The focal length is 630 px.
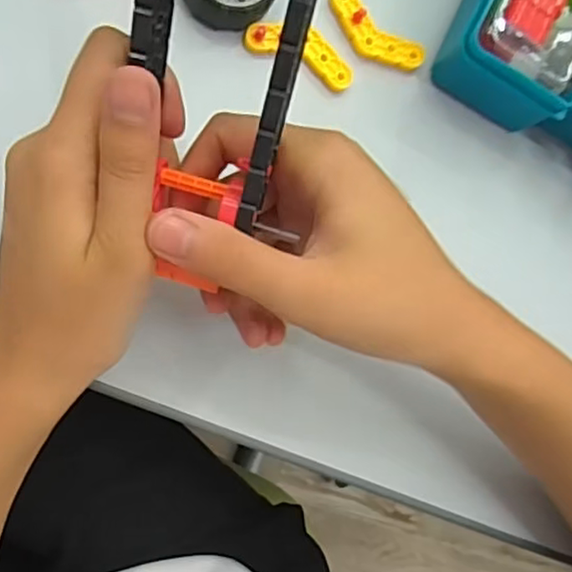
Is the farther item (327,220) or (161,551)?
(161,551)

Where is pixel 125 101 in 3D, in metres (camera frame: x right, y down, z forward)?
(-0.051, -0.056, 0.200)

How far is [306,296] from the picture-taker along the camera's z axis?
22.5cm

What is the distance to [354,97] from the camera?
1.169 ft

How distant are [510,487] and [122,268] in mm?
257

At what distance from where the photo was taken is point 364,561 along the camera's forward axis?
1.00 metres

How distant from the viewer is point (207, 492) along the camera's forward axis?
1.406 ft

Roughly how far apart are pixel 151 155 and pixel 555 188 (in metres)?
0.26

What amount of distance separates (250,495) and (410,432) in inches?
7.00

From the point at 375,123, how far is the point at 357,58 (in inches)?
1.32

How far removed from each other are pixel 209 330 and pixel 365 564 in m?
0.82

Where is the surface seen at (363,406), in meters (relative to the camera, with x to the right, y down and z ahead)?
(0.040, 0.065, 0.340)

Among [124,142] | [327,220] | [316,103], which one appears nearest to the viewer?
[124,142]

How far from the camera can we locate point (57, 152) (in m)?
0.21

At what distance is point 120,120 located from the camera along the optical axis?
0.660 feet

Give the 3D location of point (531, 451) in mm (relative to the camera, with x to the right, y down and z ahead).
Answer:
(112, 78, 305)

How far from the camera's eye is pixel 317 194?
236mm

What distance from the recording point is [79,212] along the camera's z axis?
211 mm

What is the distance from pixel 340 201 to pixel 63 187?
0.10 m

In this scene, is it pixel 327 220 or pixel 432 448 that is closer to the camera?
pixel 327 220

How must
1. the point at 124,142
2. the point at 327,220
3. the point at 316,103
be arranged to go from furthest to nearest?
the point at 316,103
the point at 327,220
the point at 124,142

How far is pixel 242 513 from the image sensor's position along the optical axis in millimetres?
440
